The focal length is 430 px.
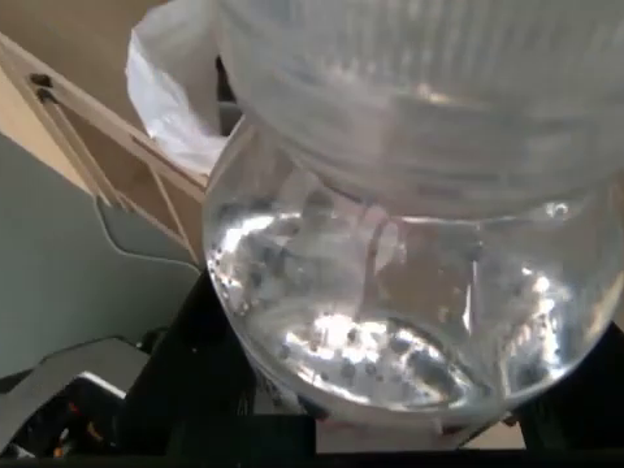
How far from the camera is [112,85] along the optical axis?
2.030 ft

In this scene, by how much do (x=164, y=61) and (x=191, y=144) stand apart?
0.142 metres

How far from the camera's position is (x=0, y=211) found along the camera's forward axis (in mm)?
1227

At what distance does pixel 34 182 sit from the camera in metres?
1.270

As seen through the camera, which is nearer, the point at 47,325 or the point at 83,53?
the point at 83,53

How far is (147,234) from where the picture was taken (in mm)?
1239

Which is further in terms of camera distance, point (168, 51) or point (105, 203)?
point (105, 203)

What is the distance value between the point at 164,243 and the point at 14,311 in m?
0.401

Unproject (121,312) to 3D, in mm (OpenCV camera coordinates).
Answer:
(-504, 209, 1151)

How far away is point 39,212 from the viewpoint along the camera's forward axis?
48.73 inches

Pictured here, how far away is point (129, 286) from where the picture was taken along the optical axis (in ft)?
3.867

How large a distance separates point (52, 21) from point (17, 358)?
0.837m

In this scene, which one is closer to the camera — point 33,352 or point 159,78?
point 159,78

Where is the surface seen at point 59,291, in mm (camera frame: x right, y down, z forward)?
(-671, 154, 1157)

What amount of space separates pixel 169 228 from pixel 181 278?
0.152 meters

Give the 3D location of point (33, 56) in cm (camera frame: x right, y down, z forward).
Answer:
(-40.0, -25.5, 62.5)

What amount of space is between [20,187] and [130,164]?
0.375 meters

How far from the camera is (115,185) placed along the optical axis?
1.160m

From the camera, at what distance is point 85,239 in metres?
1.218

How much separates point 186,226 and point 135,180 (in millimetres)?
288

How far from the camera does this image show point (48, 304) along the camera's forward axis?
1.142 meters
